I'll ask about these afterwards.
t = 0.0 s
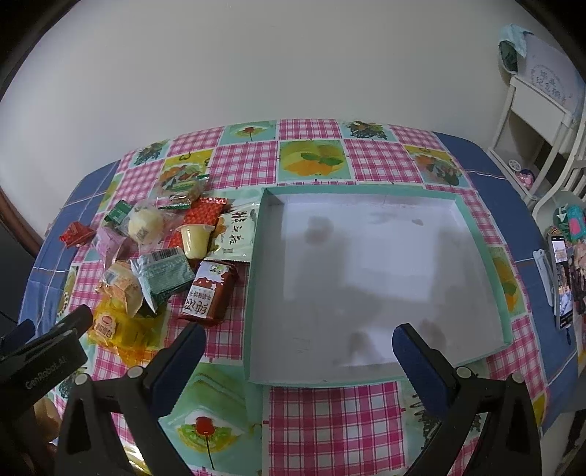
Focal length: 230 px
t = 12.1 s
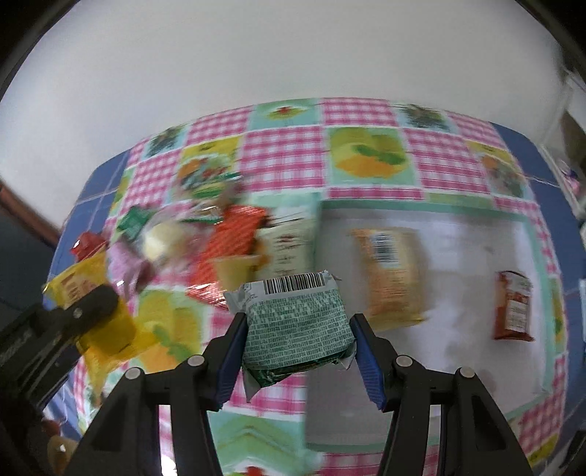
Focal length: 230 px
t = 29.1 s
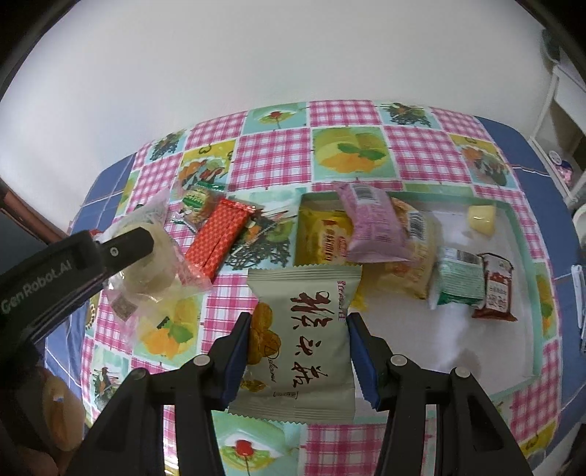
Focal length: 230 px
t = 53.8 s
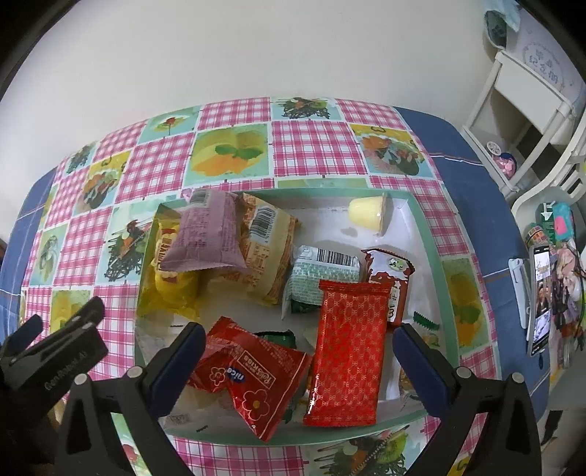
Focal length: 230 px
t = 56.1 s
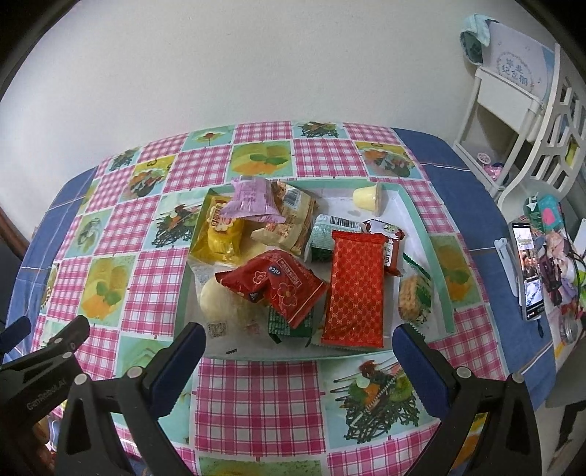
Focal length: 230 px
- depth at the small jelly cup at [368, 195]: 29.1 cm
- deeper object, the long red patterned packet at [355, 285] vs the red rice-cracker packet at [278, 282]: the long red patterned packet
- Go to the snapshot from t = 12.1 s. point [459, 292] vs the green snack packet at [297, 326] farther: point [459, 292]
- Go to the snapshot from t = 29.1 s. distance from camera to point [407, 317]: 20.2 cm
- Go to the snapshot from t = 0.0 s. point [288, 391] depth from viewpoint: 18.4 cm
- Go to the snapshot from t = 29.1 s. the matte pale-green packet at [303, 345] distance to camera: 10.5 cm
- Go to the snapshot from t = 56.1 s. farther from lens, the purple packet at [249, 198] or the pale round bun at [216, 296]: the purple packet
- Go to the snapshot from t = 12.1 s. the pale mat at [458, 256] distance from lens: 20.3 cm
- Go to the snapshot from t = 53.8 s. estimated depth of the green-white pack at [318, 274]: 18.8 cm
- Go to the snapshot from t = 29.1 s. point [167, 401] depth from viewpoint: 6.2 cm
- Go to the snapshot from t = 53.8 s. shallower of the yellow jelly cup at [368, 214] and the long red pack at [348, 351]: the long red pack
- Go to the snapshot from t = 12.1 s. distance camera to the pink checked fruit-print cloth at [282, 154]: 29.2 cm
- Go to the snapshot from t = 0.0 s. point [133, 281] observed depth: 21.4 cm
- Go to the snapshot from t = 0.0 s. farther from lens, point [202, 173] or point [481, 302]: point [202, 173]
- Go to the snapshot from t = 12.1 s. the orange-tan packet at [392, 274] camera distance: 16.7 cm
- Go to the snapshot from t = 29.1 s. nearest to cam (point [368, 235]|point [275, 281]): point [275, 281]
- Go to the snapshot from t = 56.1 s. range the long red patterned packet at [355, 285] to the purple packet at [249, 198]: 14.0 cm
